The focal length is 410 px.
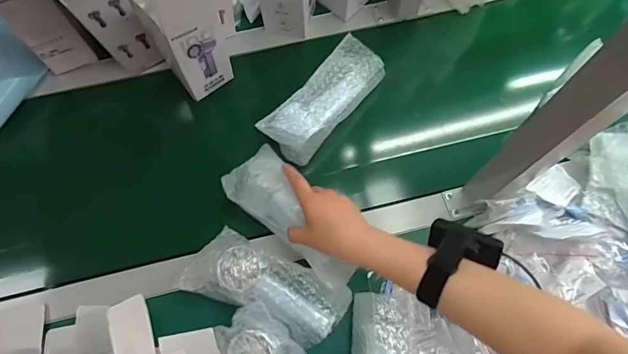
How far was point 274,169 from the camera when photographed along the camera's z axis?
0.53 m

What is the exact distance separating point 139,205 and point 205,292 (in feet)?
2.21

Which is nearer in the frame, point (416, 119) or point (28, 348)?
point (28, 348)

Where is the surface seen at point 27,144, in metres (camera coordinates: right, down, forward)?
(-0.630, -0.072, 0.887)

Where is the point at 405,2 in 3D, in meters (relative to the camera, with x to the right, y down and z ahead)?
(0.145, -0.277, 0.646)

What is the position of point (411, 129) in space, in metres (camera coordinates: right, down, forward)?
(0.279, -0.137, 1.170)

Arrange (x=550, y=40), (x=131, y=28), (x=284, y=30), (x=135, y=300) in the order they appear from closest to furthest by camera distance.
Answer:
(x=135, y=300) → (x=131, y=28) → (x=284, y=30) → (x=550, y=40)

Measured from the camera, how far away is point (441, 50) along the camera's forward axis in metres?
0.82

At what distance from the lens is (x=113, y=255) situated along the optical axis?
3.498 feet

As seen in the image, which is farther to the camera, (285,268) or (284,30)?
(284,30)

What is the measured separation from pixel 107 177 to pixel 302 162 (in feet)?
2.16

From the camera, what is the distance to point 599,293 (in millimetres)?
469

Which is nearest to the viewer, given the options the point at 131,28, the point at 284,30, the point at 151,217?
the point at 131,28

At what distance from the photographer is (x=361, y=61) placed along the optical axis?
592 mm

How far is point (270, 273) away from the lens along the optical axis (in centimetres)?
48.2

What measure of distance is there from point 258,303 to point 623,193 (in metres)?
0.47

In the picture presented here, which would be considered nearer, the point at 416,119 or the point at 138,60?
the point at 138,60

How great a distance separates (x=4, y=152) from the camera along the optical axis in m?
0.87

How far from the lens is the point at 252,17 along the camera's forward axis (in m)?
0.68

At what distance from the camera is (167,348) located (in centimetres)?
46.0

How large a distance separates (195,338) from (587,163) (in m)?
0.55

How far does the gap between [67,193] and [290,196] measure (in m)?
0.74

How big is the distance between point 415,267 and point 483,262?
0.222 feet
